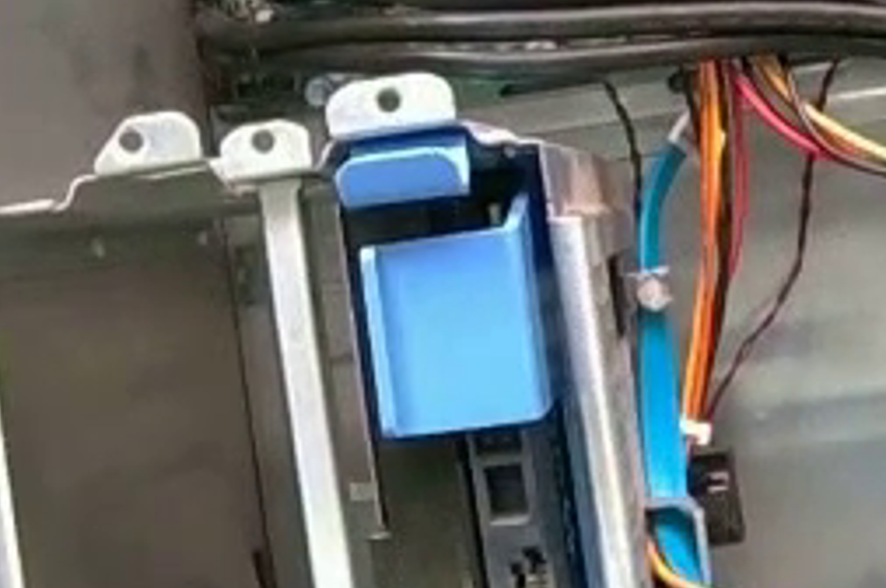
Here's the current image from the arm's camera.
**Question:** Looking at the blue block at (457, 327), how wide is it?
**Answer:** 0.9 inches.

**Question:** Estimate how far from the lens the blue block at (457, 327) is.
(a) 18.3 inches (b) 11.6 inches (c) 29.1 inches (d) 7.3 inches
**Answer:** (d) 7.3 inches

